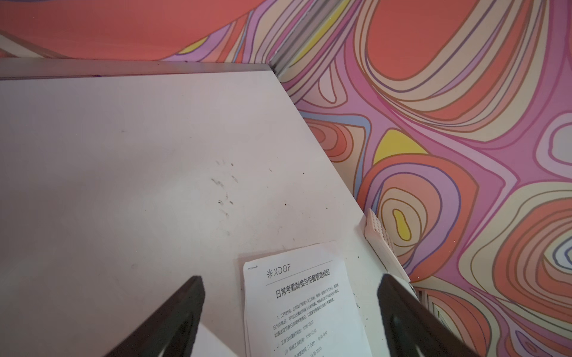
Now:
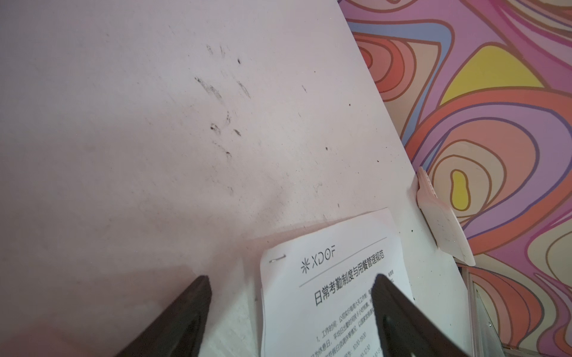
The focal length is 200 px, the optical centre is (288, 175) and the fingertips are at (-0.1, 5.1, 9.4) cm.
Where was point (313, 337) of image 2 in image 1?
[275, 316]
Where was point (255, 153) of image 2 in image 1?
[240, 212]
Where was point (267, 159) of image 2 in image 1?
[248, 215]
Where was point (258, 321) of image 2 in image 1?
[242, 301]
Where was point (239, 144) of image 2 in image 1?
[233, 208]
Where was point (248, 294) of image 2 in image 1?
[237, 286]
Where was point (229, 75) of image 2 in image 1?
[227, 173]
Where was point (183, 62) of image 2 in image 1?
[205, 172]
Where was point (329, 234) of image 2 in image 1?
[285, 257]
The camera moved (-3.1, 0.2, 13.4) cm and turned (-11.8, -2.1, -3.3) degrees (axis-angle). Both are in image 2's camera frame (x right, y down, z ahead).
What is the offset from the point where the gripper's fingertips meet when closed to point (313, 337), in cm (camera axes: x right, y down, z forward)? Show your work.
Match in image 1: (275, 316)
Lens distortion: small
Corrected for the turn = (275, 316) rotated by (11.8, 2.1, 3.3) degrees = (277, 261)
Disparity in y = 261 − 337 = -76 px
Pixels from centre = 261 − 175 = 86 px
Depth = (focal length × move down − pixels from centre × move ahead) / disparity = (200 × 0.2 − 86 × 13.4) / (-76) = (40 − 1152.4) / (-76) = -1112.4 / (-76) = 14.6 cm
Right of the camera ≈ 1.9 cm
Down from the camera ≈ 11.1 cm
Offset = (right, down, depth) − fingertips = (1.9, 11.1, 14.6) − (-0.1, 5.1, 9.4) = (2.0, 6.0, 5.2) cm
Between the fingers? no
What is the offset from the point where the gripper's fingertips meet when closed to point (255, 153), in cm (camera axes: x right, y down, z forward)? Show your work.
Match in image 1: (240, 212)
Lens distortion: small, but non-square pixels can throw off triangulation
Depth by eye ≈ 14.0 cm
Right of the camera = (x − centre x) × depth / focal length = (255 − 288) × 14.0 / 200 = -2.3 cm
Down from the camera = (y − centre y) × depth / focal length = (153 − 175) × 14.0 / 200 = -1.5 cm
Offset = (right, down, depth) − fingertips = (-2.3, -1.5, 14.0) − (-0.1, 5.1, 9.4) = (-2.2, -6.6, 4.6) cm
Between the fingers? no
